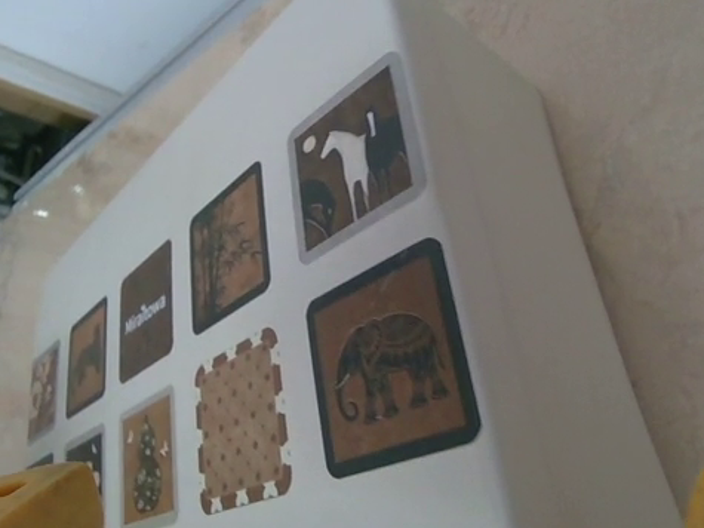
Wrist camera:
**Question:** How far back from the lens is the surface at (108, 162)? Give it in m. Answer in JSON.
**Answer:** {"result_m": 0.523}

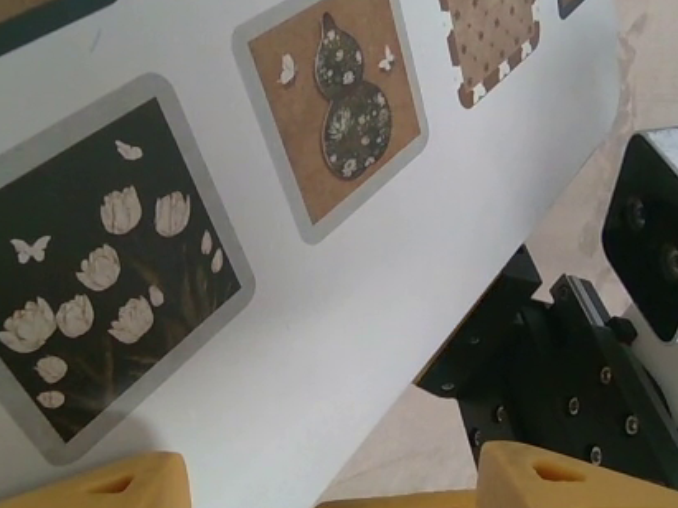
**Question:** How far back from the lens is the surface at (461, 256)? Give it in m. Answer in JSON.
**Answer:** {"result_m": 0.149}

